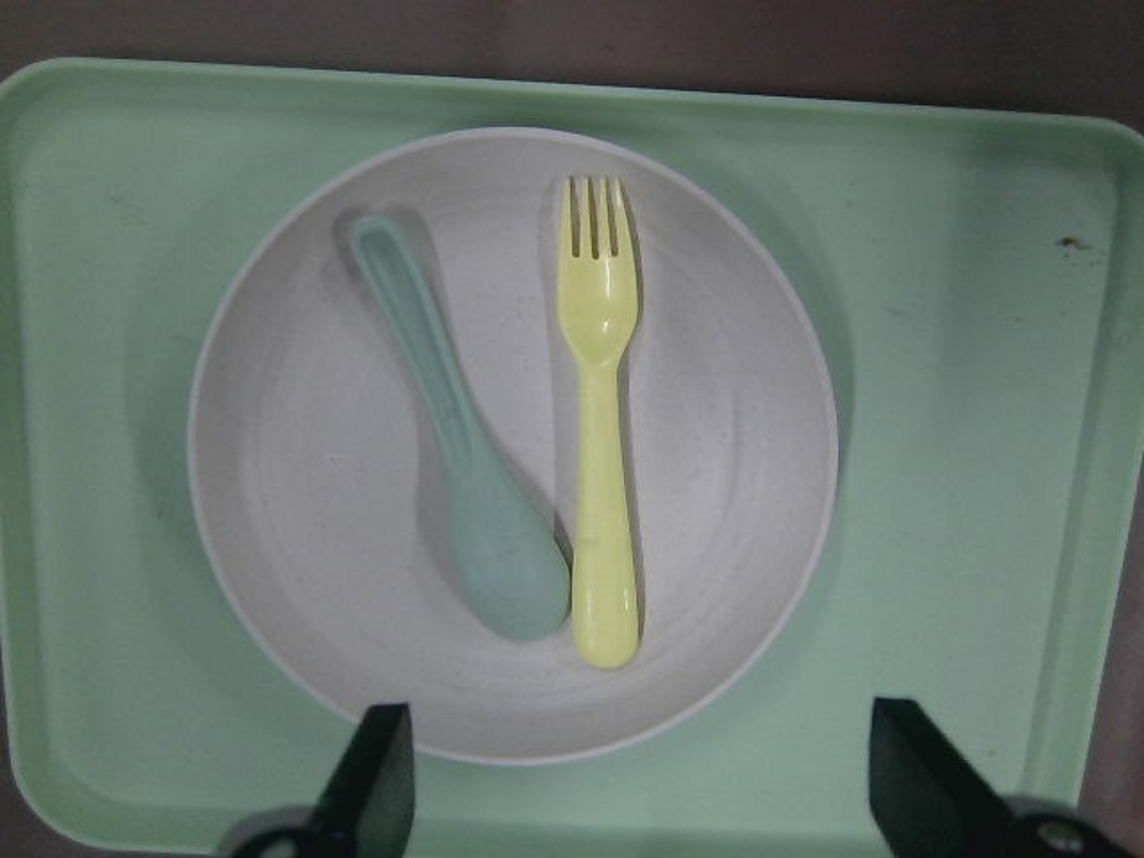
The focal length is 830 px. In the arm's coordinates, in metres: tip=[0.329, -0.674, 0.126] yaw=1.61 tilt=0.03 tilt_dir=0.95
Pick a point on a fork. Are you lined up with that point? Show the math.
Fork: pixel (603, 465)
Spot straight below the gripper: (608, 566)
Offset right in the image ≈ -0.001 m
Offset up in the image ≈ 0.033 m
Image right, in the arm's axes = (cos(yaw), sin(yaw)) = (cos(1.61), sin(1.61)) = (-0.039, 0.999)
Image up, in the arm's axes = (-sin(yaw), cos(yaw)) = (-0.999, -0.039)
Move = offset right * image right + offset up * image up = -0.001 * (-0.039, 0.999) + 0.033 * (-0.999, -0.039) = (-0.033, -0.002) m
New position = tip + move = (0.329, -0.674) + (-0.033, -0.002) = (0.296, -0.676) m
Length of the move = sqrt((-0.033)^2 + (-0.002)^2) = 0.033 m
Lined up (within 0.02 m)? 0.033 >= 0.02, so no
